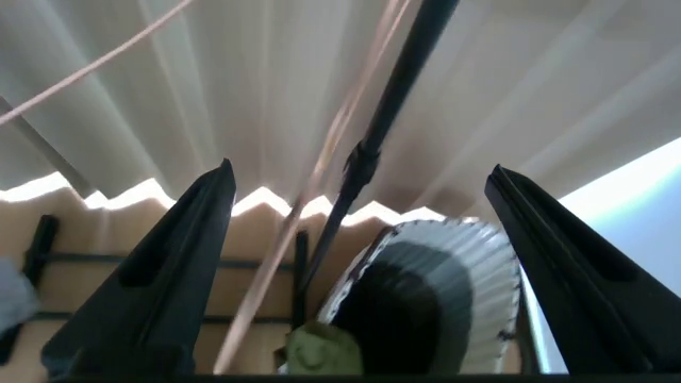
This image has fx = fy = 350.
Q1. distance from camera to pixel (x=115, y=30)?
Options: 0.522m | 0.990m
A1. 0.522m

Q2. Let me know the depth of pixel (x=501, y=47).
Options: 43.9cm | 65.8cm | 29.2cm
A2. 65.8cm

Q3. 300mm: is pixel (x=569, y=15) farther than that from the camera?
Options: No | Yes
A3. Yes

